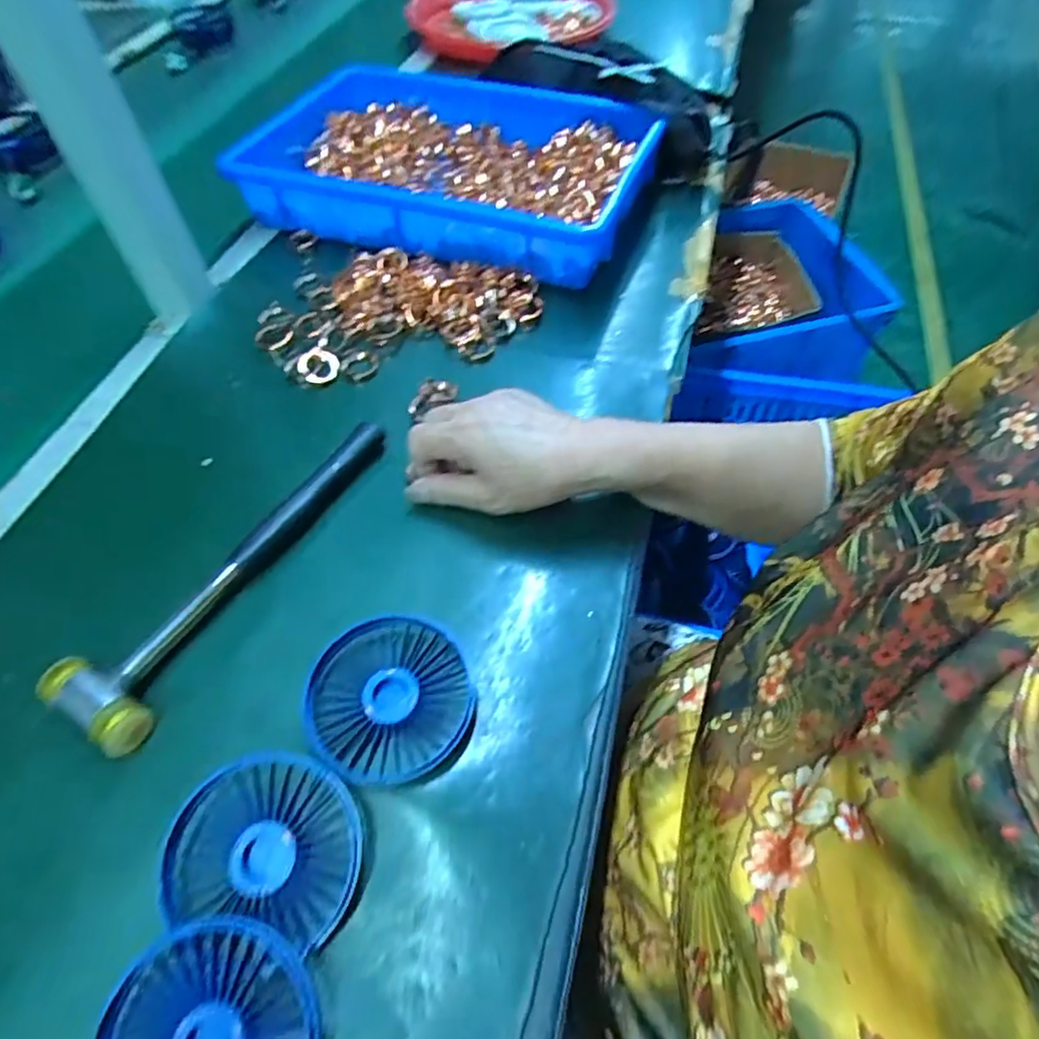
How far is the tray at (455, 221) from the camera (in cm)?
60.0
